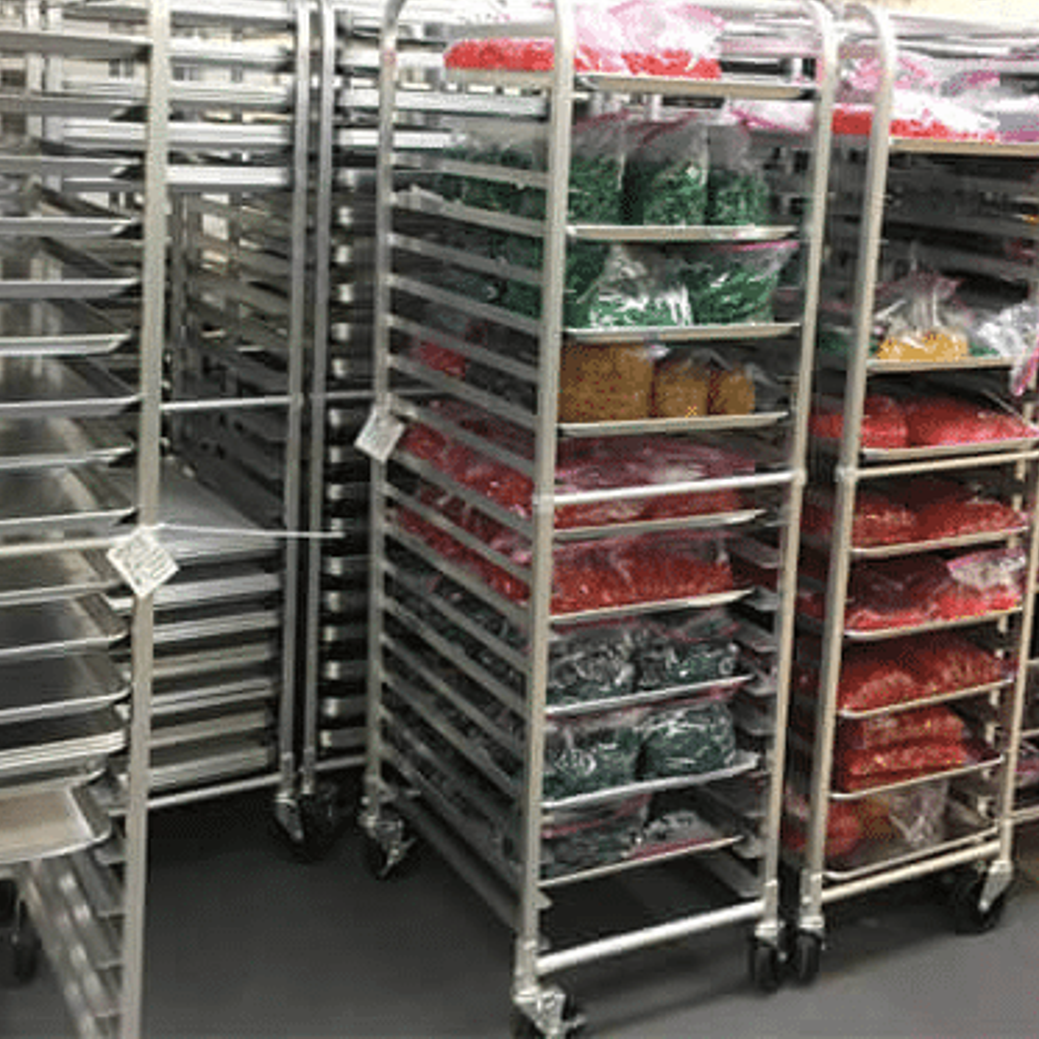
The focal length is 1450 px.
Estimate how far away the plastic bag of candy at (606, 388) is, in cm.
243.0
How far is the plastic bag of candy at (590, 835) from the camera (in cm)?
262.7
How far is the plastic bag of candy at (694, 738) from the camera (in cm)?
263.3
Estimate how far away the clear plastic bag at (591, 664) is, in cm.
257.0
